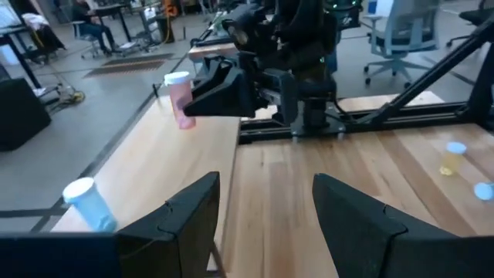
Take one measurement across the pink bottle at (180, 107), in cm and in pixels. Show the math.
Real size ≈ 6.2 cm
Opposite edges: (176, 72), (183, 128)
Size in the image = √((183 − 176)² + (128 − 72)²) = 56 px
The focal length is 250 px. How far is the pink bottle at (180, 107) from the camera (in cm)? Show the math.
Distance = focal length × real size ÷ size in the image = 250 × 6.2 ÷ 56 = 27.7 cm
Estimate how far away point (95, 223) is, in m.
0.253
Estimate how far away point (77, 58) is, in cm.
507.0
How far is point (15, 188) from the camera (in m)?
2.007
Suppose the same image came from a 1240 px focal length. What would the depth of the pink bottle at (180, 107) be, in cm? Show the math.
Distance = focal length × real size ÷ size in the image = 1240 × 6.2 ÷ 56 = 137.3 cm
